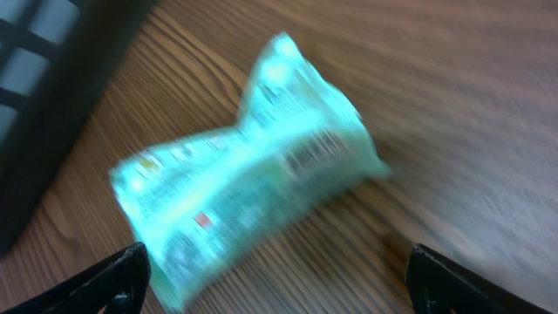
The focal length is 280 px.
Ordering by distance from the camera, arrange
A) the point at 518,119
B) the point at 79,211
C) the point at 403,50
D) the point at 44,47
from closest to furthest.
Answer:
the point at 518,119
the point at 403,50
the point at 44,47
the point at 79,211

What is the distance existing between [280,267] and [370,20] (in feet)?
0.454

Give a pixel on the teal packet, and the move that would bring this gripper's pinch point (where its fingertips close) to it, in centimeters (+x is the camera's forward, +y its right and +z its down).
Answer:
[253, 182], offset (2.6, -1.0, -2.3)

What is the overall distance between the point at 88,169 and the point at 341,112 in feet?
0.662

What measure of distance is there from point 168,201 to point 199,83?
0.093 m

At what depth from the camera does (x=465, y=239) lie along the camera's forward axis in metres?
0.116

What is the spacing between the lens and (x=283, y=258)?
0.144m

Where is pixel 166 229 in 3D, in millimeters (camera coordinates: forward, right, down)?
(125, -48, 33)

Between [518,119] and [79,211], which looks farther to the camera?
[79,211]

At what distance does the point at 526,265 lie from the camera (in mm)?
107

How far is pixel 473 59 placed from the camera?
5.02 inches

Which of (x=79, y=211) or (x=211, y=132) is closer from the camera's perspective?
(x=211, y=132)

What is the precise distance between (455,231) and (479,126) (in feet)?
0.152

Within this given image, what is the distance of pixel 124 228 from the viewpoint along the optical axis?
0.628 feet

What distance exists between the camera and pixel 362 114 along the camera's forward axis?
143 mm

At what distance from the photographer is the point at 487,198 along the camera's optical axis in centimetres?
11.5

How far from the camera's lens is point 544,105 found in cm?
11.4

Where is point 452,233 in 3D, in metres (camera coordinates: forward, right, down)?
(0.118, 0.074, 0.033)
